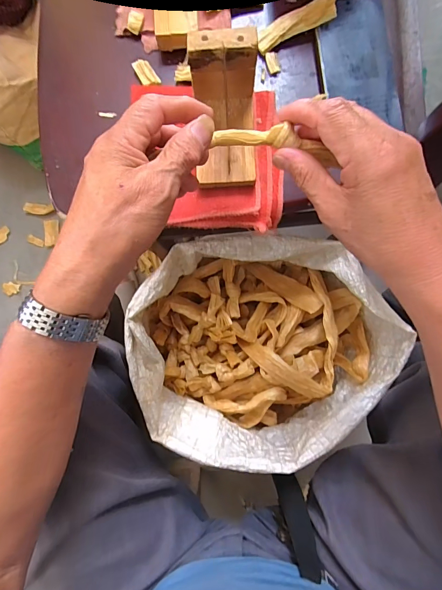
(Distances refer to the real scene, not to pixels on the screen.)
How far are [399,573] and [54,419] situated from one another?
331 mm

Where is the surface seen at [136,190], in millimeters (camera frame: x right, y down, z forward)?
(-52, -64, 206)

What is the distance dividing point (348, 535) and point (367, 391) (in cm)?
14.9

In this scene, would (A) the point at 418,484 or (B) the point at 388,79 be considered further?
(B) the point at 388,79

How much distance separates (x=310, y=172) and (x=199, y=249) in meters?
0.20

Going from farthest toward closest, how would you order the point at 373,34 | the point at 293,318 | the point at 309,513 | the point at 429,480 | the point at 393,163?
1. the point at 293,318
2. the point at 309,513
3. the point at 373,34
4. the point at 429,480
5. the point at 393,163

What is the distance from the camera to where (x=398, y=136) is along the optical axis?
0.20 metres

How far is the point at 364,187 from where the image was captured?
8.02 inches

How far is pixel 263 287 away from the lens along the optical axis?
51.3 cm

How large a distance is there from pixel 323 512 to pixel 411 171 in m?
0.36

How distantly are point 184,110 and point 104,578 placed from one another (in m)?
0.42

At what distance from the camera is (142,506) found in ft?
1.21

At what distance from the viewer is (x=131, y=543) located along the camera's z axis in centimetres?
34.3

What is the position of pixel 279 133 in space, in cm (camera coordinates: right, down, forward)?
(4.2, -11.5, 24.0)

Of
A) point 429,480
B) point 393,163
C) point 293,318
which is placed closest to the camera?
point 393,163

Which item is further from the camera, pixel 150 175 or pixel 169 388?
pixel 169 388

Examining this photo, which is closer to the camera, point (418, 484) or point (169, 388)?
point (418, 484)

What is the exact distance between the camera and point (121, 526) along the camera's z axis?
0.34 metres

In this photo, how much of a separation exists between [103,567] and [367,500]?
0.27 metres

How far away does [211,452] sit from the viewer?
15.34 inches

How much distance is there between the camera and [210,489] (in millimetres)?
723

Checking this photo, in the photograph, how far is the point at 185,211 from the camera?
1.160ft

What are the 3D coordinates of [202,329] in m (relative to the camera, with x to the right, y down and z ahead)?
(-0.026, 0.049, 0.478)
